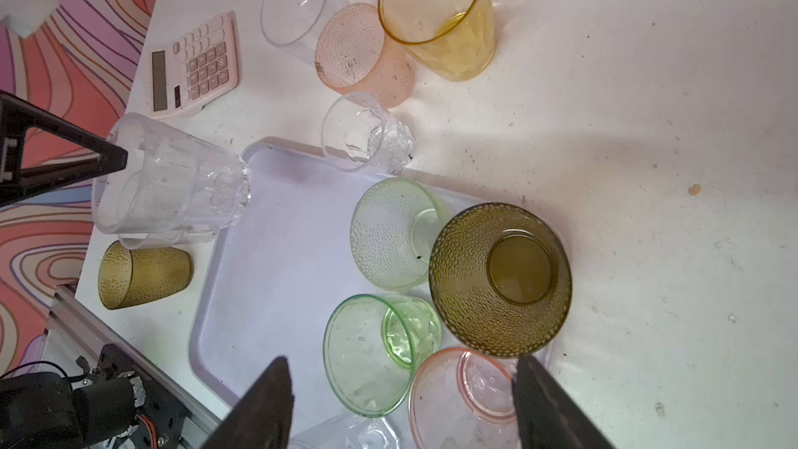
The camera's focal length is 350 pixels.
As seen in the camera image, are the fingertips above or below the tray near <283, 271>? below
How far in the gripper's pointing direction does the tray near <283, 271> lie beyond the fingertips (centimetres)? ~24.1 centimetres
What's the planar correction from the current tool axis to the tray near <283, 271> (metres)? 0.121 metres to the left and 0.173 metres down
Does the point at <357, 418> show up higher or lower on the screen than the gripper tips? lower
